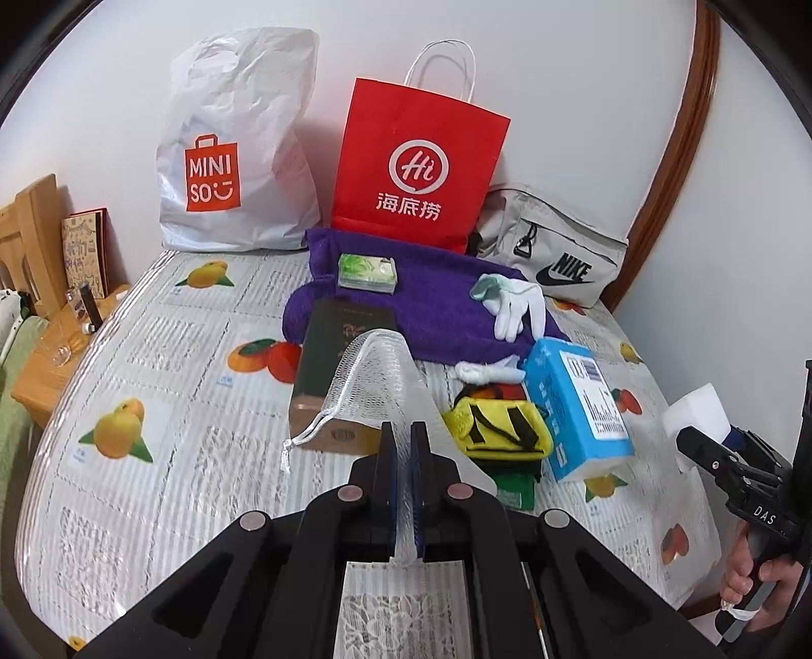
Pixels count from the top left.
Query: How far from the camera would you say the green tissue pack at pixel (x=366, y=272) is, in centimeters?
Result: 39.0 cm
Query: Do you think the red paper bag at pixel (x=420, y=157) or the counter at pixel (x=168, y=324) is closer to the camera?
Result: the counter
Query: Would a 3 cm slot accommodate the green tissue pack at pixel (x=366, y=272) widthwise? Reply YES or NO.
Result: NO
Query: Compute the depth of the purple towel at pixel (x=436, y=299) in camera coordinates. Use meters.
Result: 0.433 m
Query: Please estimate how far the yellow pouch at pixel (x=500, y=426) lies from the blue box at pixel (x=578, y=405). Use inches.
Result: 3.3 in
